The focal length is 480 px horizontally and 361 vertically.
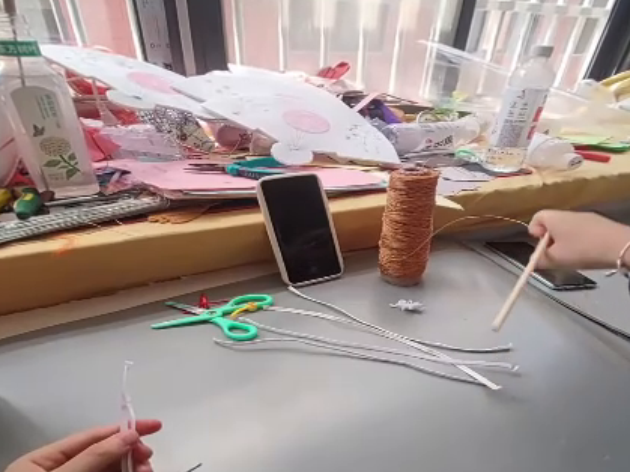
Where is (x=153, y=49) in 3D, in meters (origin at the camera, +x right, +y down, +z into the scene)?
(-0.318, -0.476, 1.042)

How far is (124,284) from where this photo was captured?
54.8cm

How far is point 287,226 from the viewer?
55.8cm

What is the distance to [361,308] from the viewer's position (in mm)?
509

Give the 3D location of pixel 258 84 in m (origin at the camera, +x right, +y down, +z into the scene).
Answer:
(-0.092, -0.318, 0.847)

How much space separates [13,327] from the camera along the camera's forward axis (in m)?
0.492

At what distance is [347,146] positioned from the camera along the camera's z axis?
781 mm

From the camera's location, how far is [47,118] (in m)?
0.575

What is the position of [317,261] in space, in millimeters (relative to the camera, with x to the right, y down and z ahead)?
(4, 44, 583)

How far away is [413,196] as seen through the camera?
20.05 inches

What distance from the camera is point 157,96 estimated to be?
2.457 feet

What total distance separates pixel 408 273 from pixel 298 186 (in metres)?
0.184

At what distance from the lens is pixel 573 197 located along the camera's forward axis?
776mm
